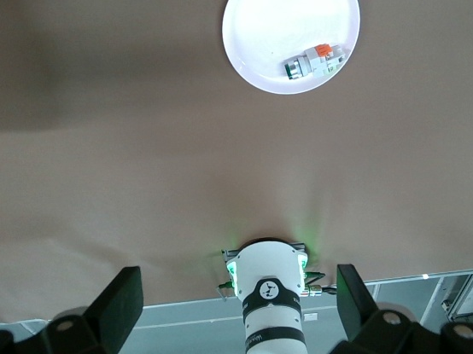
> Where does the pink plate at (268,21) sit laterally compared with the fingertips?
Right 2.3 cm.
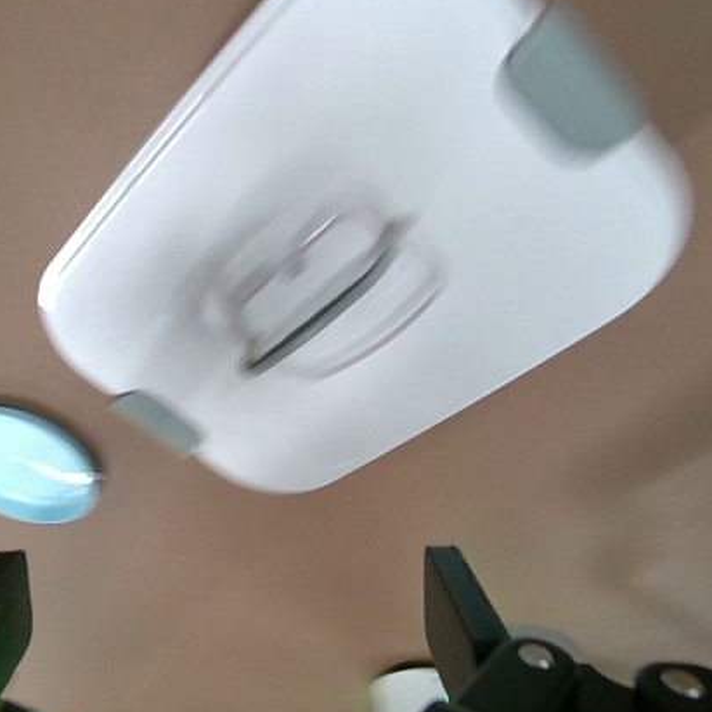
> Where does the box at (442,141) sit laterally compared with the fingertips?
Right 9.0 cm.
